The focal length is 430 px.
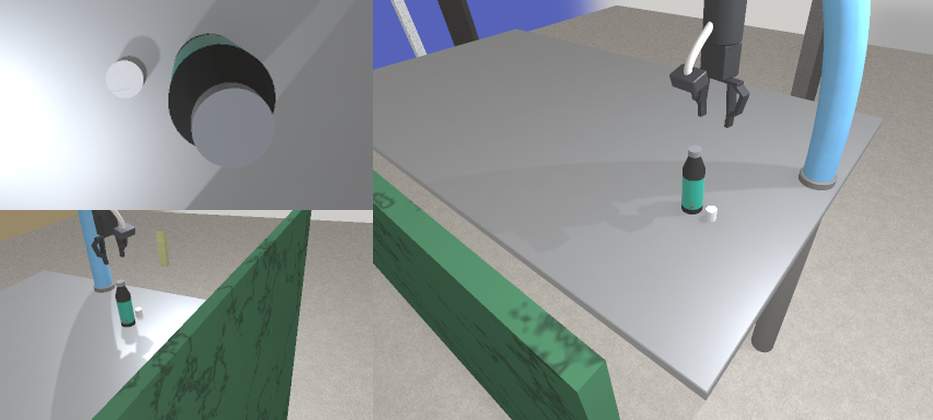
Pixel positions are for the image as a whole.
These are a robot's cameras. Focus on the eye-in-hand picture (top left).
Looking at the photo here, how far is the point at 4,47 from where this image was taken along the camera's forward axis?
1.030 ft

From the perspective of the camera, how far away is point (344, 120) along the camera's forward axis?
1.071ft

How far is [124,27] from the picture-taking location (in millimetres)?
312

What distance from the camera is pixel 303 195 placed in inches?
13.35

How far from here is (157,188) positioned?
33.7 cm

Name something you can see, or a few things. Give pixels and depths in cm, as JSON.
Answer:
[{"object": "cap", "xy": [125, 77], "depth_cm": 28.9}, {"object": "bottle", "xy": [226, 107], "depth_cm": 15.6}]

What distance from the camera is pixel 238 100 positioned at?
15.6 centimetres
